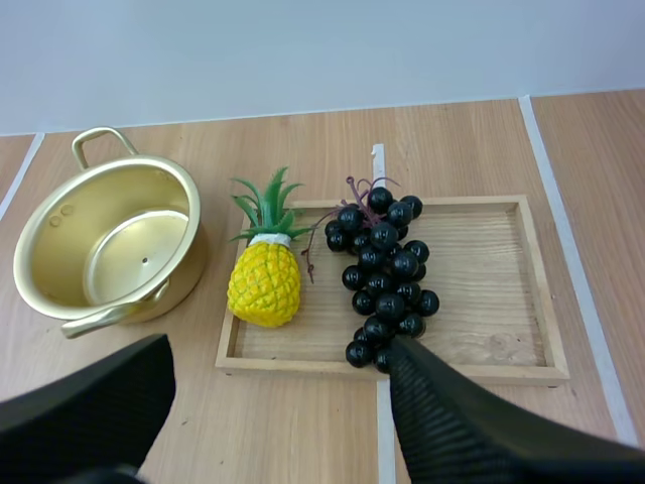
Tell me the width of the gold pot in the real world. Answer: 6.3 inches
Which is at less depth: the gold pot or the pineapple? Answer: the pineapple
